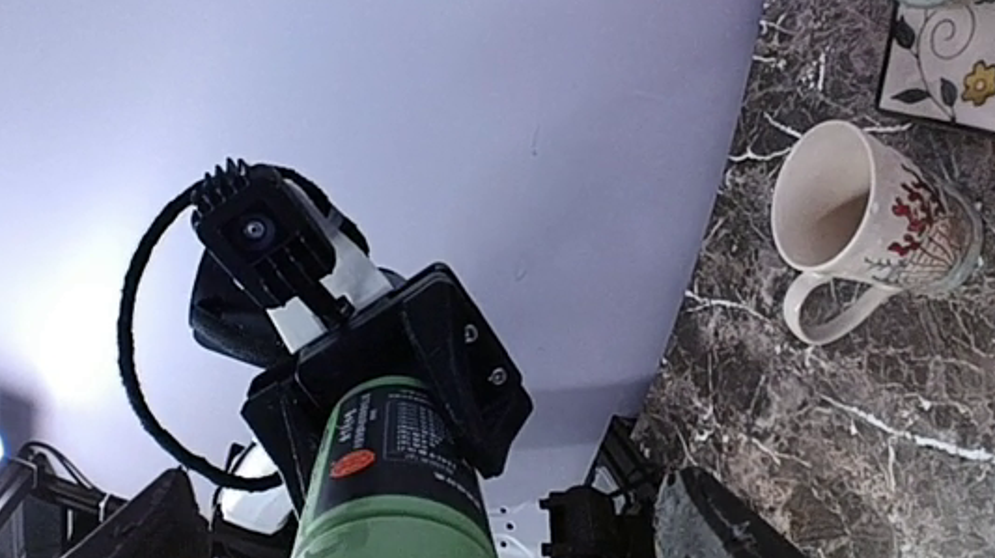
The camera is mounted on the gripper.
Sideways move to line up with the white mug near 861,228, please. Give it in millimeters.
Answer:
Right 232 millimeters.
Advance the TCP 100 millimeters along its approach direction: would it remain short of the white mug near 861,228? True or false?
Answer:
True.
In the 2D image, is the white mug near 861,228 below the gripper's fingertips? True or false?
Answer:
False.
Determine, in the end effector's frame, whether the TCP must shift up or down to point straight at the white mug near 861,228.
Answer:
Down.
